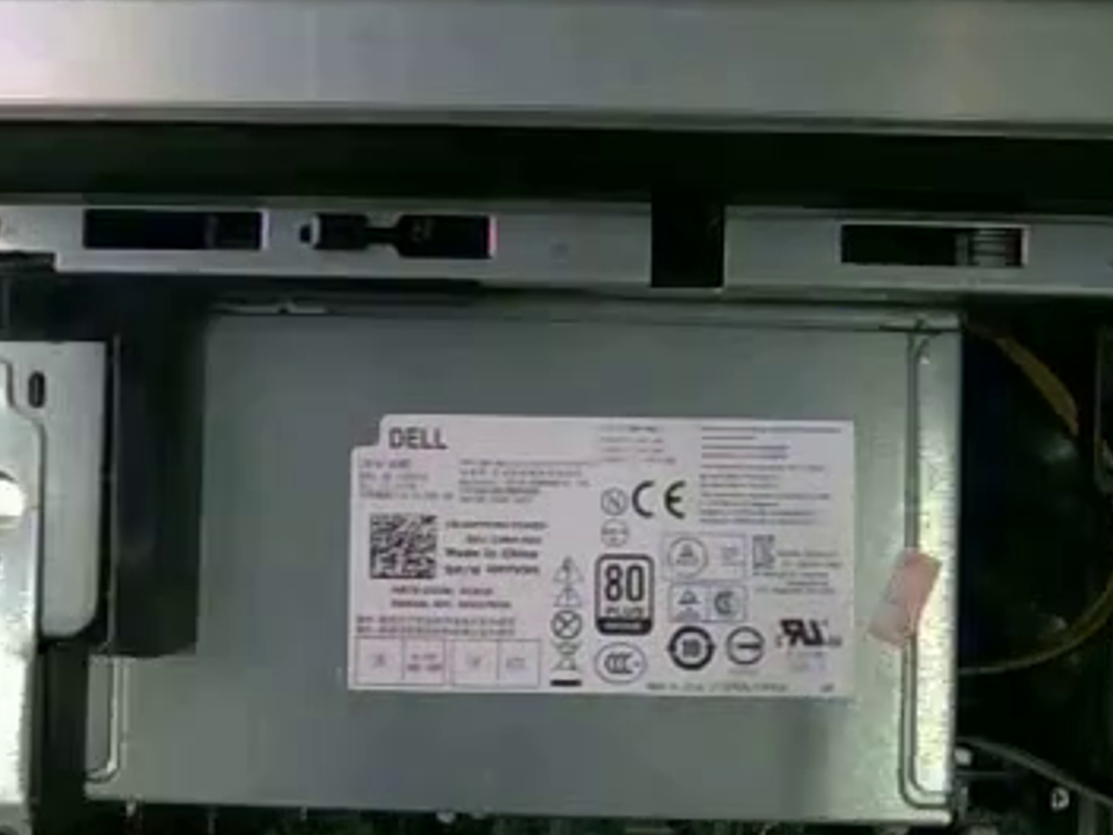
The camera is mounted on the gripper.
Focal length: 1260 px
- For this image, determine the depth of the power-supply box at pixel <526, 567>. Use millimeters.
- Looks like 193 mm.
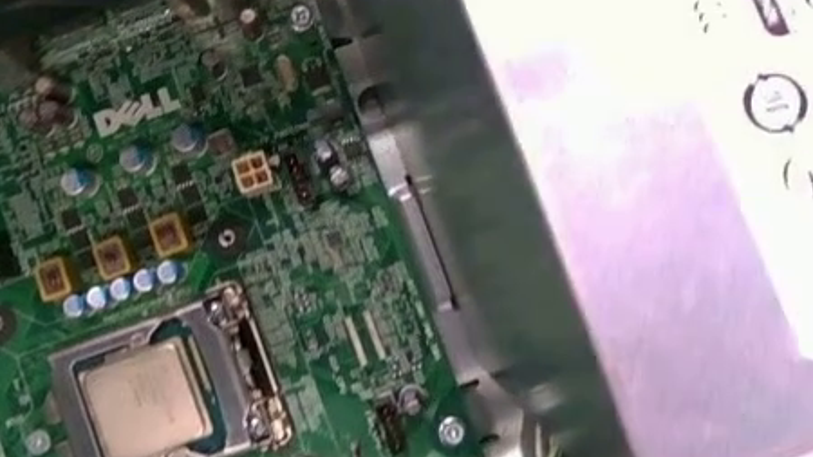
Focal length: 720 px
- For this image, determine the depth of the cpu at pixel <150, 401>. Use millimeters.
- Looks like 207 mm.
